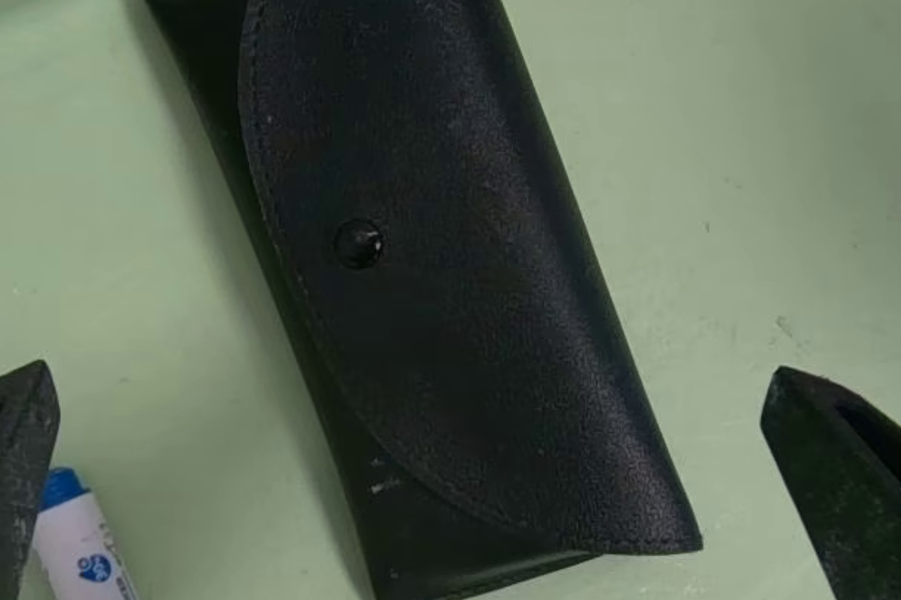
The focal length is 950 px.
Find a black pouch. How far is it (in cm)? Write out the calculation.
Location: (326, 6)
Edge pixels: (278, 305), (571, 191)
Apparent size = √((571 - 278)² + (305 - 191)²) = 314 px
Physical size ≈ 6.7 cm
Distance from the camera = focal length × physical size / apparent size = 950 × 6.7 / 314 = 20.3 cm
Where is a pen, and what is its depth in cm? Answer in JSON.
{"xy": [78, 556], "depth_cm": 20.5}
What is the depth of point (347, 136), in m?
0.20
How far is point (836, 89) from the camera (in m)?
0.25
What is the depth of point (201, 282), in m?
0.23
